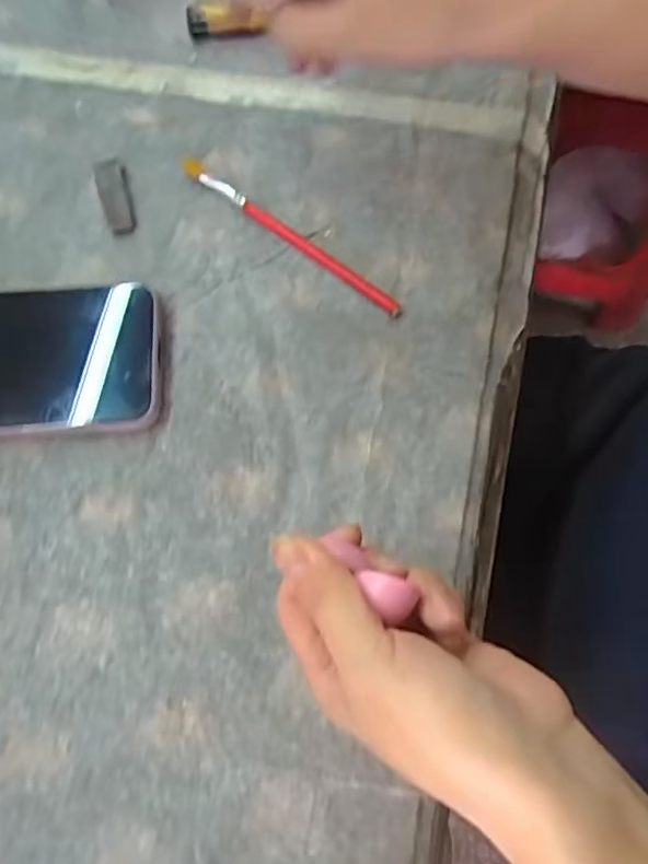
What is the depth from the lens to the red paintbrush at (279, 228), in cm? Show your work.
Opposite edges: (182, 162), (401, 315)
True span parallel to the image plane ≈ 13.9 cm
Span in the image = √((401 − 182)² + (315 − 162)²) = 267 px
Focal length ≈ 610 px
Distance from the camera = focal length × true span ÷ span in the image = 610 × 13.9 ÷ 267 = 31.8 cm
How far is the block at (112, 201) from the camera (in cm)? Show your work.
Opposite edges: (105, 159), (124, 235)
True span parallel to the image plane ≈ 4.2 cm
Span in the image = √((124 − 105)² + (235 − 159)²) = 78 px
Distance from the camera = focal length × true span ÷ span in the image = 610 × 4.2 ÷ 78 = 32.8 cm
